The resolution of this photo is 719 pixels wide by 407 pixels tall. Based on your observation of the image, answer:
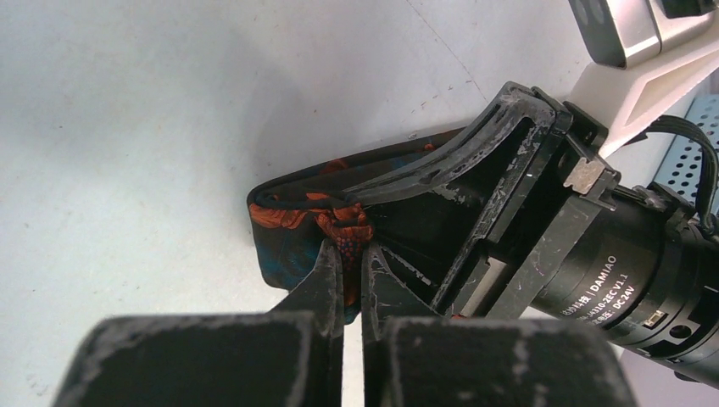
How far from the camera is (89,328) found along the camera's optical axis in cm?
15.6

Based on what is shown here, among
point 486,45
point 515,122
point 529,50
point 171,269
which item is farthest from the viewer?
point 529,50

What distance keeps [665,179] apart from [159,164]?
67.5 centimetres

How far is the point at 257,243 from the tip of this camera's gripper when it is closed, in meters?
0.045

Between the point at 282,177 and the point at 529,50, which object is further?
the point at 529,50

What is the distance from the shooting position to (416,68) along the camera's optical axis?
22.8cm

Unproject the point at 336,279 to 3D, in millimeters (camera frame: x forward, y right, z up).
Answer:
(100, -7, -20)

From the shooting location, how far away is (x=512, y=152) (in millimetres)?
119

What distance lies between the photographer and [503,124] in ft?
0.377

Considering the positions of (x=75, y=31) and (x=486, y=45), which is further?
(x=486, y=45)

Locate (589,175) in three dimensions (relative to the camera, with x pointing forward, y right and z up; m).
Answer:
(0.099, 0.063, 0.008)

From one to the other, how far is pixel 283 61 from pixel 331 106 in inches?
1.37

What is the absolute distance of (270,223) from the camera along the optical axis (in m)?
0.152

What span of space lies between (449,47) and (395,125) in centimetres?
6.7

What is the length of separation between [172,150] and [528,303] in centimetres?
15.5

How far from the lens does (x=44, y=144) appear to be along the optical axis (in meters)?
0.133

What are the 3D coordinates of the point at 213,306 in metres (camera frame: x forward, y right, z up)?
(0.188, -0.077, -0.053)

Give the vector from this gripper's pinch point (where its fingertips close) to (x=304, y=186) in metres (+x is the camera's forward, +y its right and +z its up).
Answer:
(0.029, -0.025, 0.027)

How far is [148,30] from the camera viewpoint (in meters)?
0.142

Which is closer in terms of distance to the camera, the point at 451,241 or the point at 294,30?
the point at 451,241

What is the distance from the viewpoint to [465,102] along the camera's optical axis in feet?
0.861

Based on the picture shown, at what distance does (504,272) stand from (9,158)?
17.9cm

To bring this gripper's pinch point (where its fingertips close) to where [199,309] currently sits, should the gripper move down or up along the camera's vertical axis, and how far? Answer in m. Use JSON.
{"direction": "down", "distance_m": 0.035}

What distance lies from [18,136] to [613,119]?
199 mm

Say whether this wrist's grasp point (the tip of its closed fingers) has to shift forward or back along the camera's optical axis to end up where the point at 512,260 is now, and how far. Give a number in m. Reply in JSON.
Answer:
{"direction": "back", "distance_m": 0.024}

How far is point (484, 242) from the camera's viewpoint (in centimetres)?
12.7

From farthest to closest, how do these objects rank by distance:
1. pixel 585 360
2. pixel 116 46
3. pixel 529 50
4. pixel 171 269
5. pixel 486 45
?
pixel 529 50 > pixel 486 45 > pixel 171 269 > pixel 116 46 > pixel 585 360
